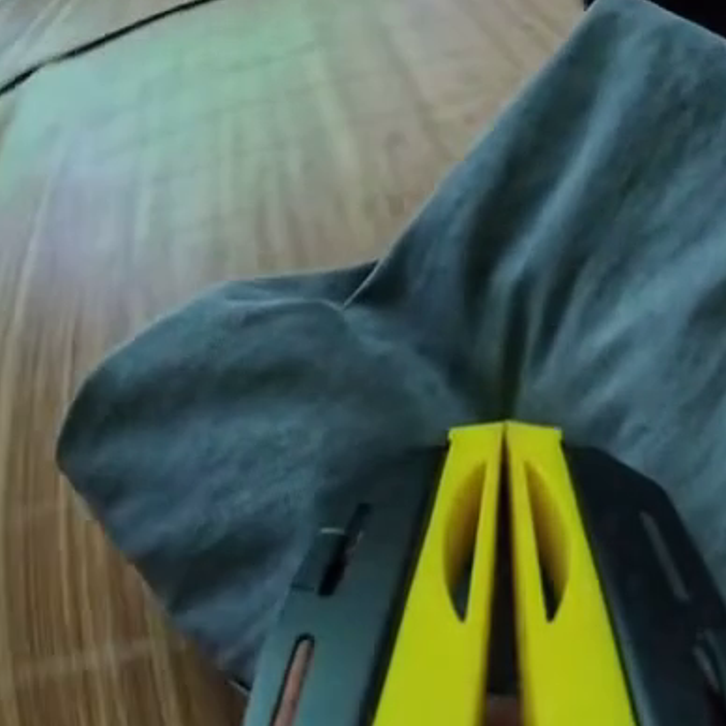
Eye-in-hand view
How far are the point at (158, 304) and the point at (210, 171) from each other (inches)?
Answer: Roughly 3.8 inches in a straight line.
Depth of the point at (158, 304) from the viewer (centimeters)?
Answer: About 25.5 centimeters.
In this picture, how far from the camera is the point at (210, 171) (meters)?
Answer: Maybe 0.306 meters.
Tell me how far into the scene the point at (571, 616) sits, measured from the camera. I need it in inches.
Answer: It's roughly 2.7 inches from the lens.
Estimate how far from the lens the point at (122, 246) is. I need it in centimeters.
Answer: Estimated at 28.8 centimeters.
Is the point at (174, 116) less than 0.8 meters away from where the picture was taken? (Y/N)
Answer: Y.
